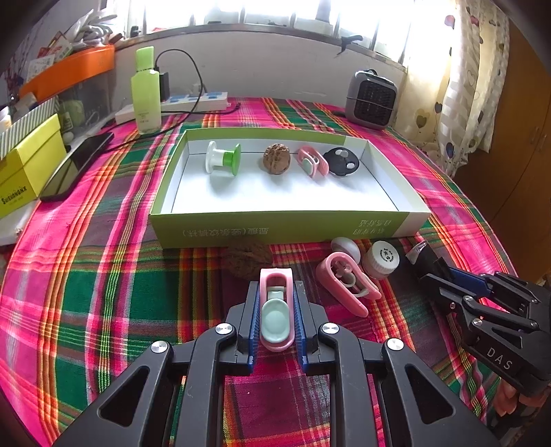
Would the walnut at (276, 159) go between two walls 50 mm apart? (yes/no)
Yes.
